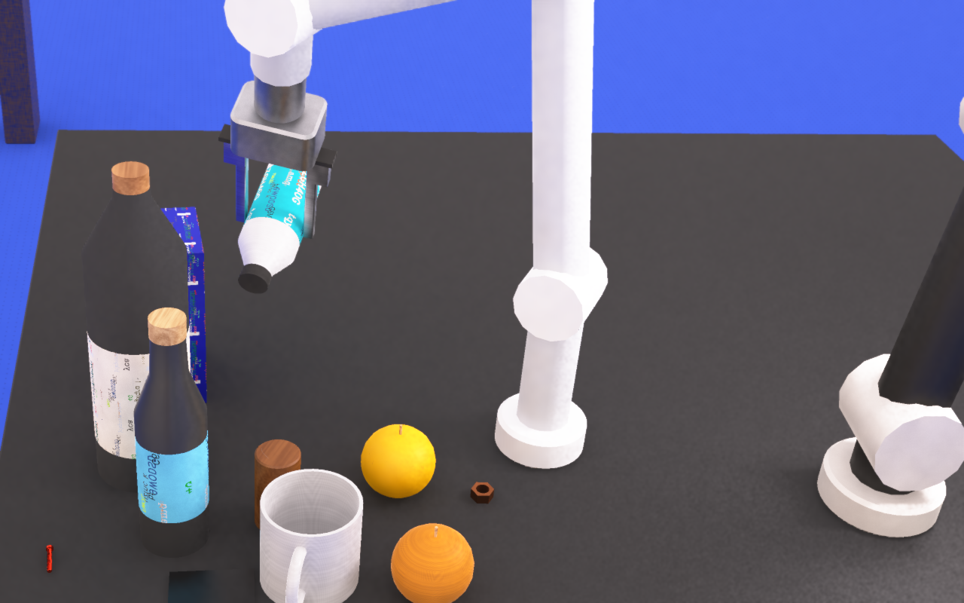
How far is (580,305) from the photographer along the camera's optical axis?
3.952 feet

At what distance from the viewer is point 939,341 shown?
118.5 cm

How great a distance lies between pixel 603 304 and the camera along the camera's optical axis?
1.584 metres

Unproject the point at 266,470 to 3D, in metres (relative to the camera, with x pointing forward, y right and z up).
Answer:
(1.157, -0.187, -0.147)

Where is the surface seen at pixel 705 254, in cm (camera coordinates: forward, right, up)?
(171.0, 28.8, 6.1)

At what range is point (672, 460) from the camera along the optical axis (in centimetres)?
134.2

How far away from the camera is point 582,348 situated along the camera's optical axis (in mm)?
1499

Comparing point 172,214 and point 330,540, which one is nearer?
point 330,540

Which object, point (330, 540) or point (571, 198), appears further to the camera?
point (571, 198)

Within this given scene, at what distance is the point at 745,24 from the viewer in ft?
16.751

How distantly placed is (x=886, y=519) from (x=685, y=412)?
24.4 centimetres

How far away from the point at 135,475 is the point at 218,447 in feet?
0.325

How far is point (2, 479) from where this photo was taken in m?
1.224

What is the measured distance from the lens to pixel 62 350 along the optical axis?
4.604 feet

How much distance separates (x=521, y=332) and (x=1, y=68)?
2.546 m

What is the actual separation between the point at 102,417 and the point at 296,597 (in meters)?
0.266

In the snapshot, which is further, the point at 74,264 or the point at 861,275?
the point at 861,275

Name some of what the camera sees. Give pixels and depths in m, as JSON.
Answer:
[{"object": "bottle", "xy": [171, 445], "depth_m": 1.094}, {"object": "mug", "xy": [310, 555], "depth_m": 1.088}]
